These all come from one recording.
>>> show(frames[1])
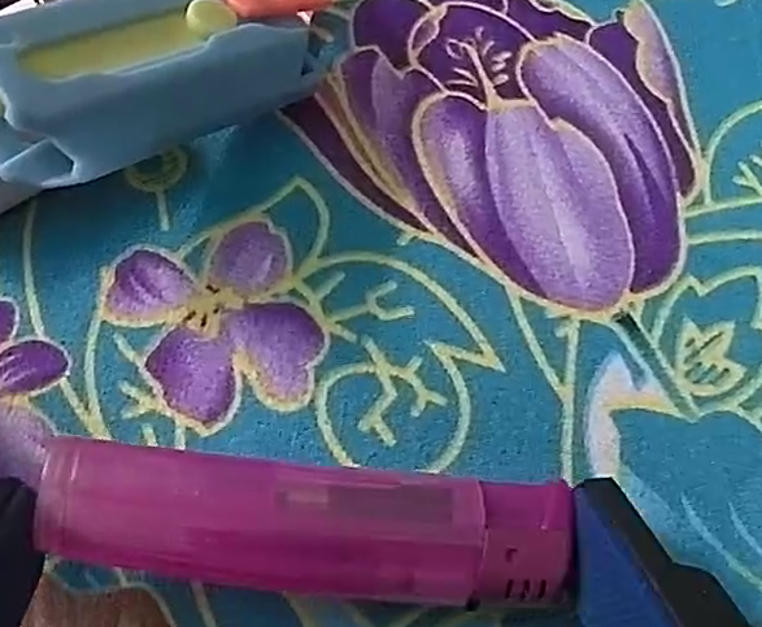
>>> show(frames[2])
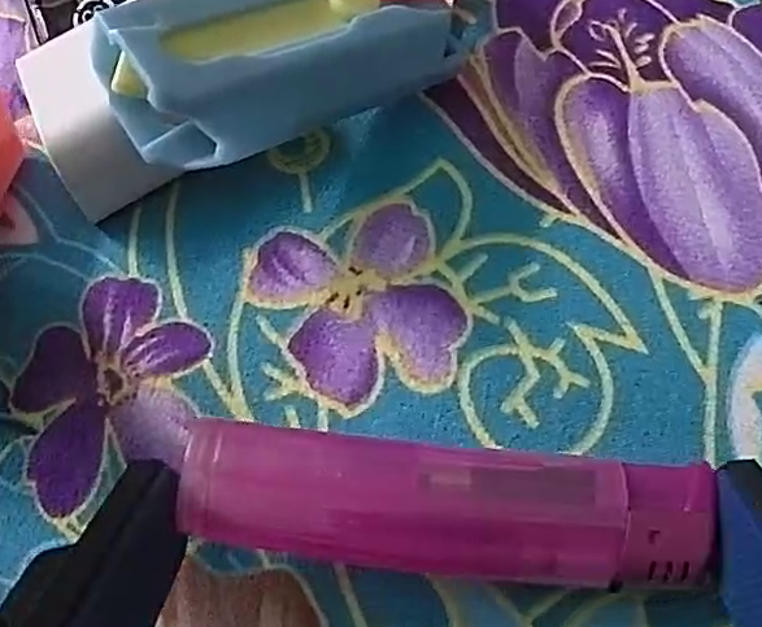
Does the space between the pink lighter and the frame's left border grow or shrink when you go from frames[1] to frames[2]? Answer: grow
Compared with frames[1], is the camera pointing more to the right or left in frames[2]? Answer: left
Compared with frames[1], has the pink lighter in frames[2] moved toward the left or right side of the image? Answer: right
